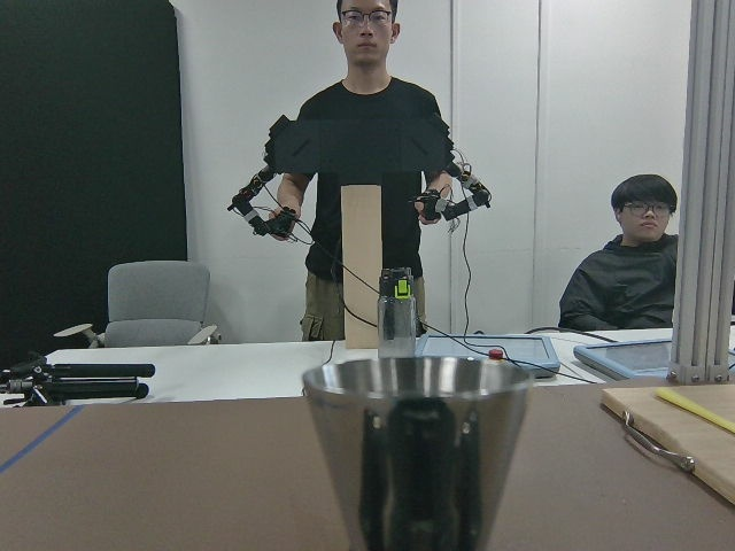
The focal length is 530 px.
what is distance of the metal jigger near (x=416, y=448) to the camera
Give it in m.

0.231 m

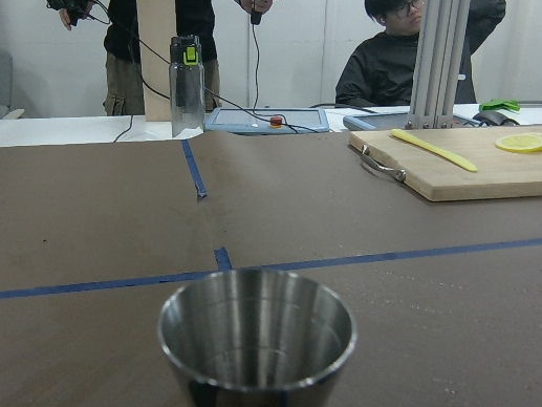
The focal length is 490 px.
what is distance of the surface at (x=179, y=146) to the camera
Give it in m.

0.694 m

